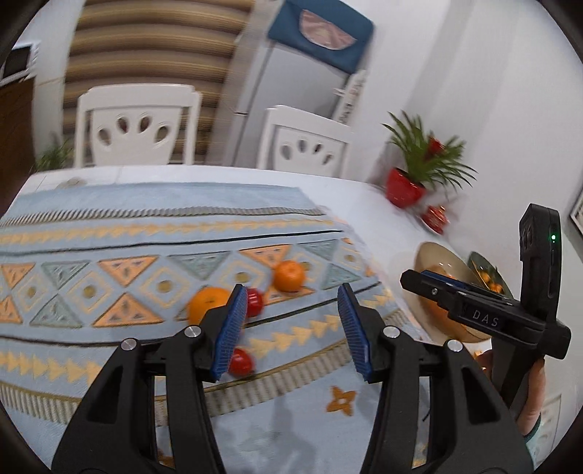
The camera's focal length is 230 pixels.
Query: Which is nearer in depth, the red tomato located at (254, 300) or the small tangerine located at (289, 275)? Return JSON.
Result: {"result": "red tomato"}
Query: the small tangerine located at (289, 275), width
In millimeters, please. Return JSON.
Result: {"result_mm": 43}
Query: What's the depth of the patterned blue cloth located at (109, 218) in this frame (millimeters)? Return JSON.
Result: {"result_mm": 256}
